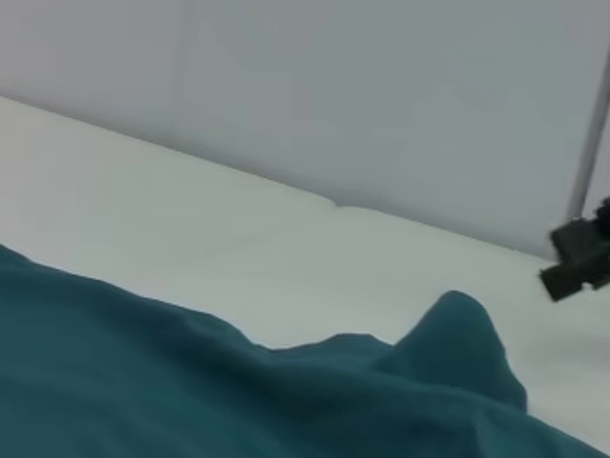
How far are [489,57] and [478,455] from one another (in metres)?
0.470

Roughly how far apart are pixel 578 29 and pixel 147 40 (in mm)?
402

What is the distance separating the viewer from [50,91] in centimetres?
108.7

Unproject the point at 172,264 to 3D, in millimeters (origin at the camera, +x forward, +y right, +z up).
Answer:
(704, -87, -23)

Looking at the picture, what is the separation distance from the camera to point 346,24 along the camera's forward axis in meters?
0.928

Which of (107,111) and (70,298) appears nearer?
(70,298)

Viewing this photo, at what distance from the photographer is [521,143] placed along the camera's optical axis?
0.875 meters

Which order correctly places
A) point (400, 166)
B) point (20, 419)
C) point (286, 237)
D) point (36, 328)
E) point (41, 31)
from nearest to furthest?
point (20, 419) → point (36, 328) → point (286, 237) → point (400, 166) → point (41, 31)

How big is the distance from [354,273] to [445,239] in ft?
0.481

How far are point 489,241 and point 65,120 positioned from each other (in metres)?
0.432

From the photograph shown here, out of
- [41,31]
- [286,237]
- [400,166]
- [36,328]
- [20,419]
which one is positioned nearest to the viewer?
[20,419]

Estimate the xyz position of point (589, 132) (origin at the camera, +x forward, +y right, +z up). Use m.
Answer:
(0.850, 0.219, 0.074)

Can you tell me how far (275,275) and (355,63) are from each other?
0.281 meters

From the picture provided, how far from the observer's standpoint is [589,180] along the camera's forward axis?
0.856 metres

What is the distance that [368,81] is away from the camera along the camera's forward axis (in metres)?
0.928

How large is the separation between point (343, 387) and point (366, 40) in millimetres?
468

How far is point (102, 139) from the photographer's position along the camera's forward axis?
1003 mm

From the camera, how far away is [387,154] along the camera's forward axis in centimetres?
93.1

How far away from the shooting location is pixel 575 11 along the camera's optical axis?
2.753ft

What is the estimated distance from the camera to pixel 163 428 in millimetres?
475

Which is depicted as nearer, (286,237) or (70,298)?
(70,298)

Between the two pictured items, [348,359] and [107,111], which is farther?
[107,111]

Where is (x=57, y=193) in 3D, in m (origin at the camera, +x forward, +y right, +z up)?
(0.816, -0.186, 0.027)
